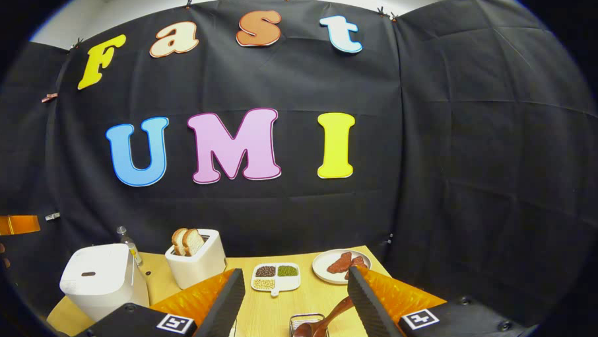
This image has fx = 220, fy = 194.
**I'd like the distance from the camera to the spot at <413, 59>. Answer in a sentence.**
The camera is 814 mm from the spot at <413, 59>.

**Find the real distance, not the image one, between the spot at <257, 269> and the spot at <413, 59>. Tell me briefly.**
Close to 1270 mm.

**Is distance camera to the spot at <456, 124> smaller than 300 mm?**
No.

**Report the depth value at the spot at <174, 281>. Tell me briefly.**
Estimated at 535 mm.

